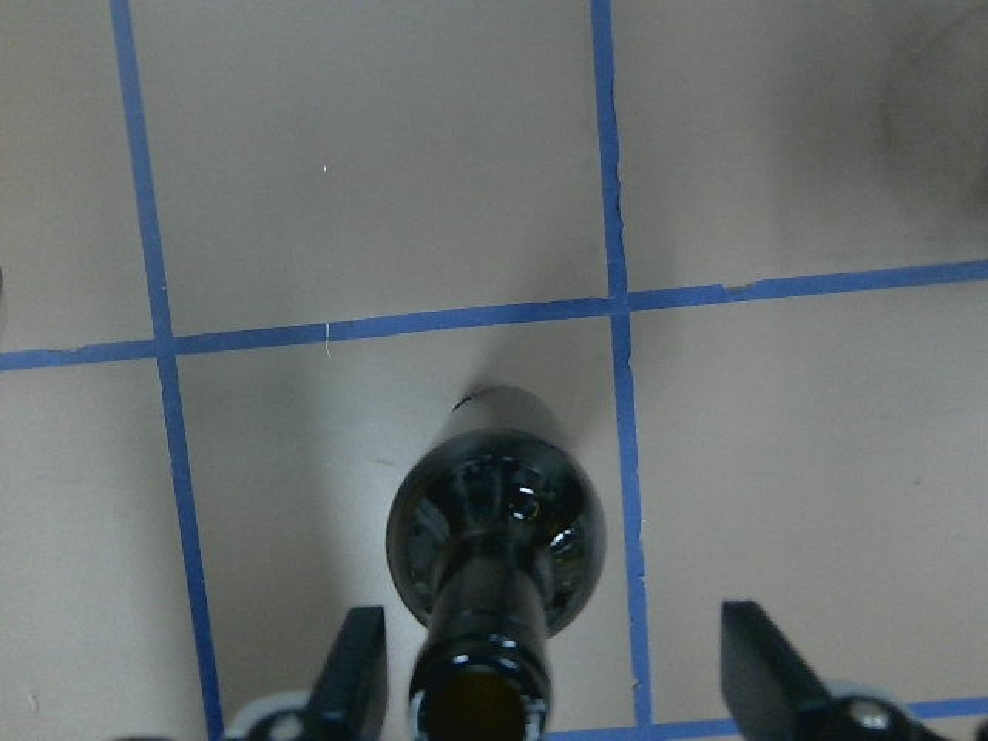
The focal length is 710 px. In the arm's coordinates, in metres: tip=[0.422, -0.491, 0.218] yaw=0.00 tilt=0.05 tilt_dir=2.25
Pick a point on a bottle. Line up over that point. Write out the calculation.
Bottle: pixel (496, 524)
Spot straight below the gripper: (551, 634)
Offset right in the picture: about -0.013 m
Offset up in the picture: about 0.014 m
Picture right, in the arm's axes = (cos(yaw), sin(yaw)) = (cos(0.00), sin(0.00)) = (1.000, 0.000)
Picture up, in the arm's axes = (-sin(yaw), cos(yaw)) = (0.000, 1.000)
Move = offset right * picture right + offset up * picture up = -0.013 * (1.000, 0.000) + 0.014 * (0.000, 1.000) = (-0.013, 0.014) m
Goal = tip + move = (0.422, -0.491) + (-0.013, 0.014) = (0.409, -0.477) m
Distance to move = sqrt((-0.013)^2 + 0.014^2) = 0.019 m
Lined up to begin with (within 0.02 m)? 0.019 < 0.02, so yes
